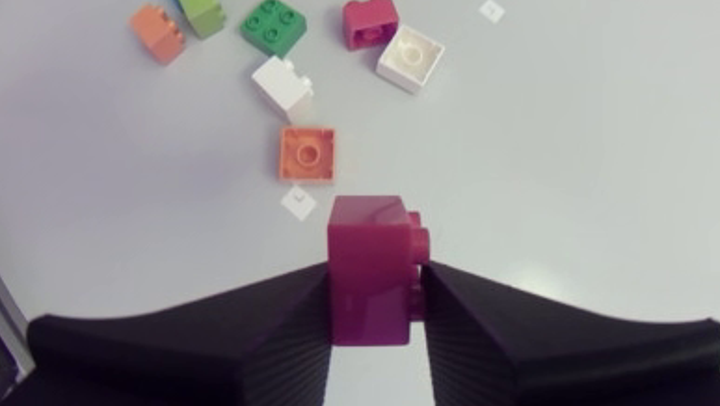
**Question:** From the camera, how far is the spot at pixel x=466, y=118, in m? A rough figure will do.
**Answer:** Looks like 0.27 m.

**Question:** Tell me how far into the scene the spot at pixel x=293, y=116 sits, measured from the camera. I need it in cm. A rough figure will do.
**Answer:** It's roughly 25 cm from the lens.

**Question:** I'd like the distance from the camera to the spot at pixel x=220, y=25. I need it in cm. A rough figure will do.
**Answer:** Maybe 26 cm.

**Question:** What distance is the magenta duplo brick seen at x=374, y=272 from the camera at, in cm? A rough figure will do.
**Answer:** Estimated at 10 cm.

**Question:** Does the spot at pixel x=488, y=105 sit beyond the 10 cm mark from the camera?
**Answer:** Yes

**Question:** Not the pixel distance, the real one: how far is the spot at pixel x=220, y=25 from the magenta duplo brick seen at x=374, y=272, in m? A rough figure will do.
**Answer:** Around 0.24 m, point to point.

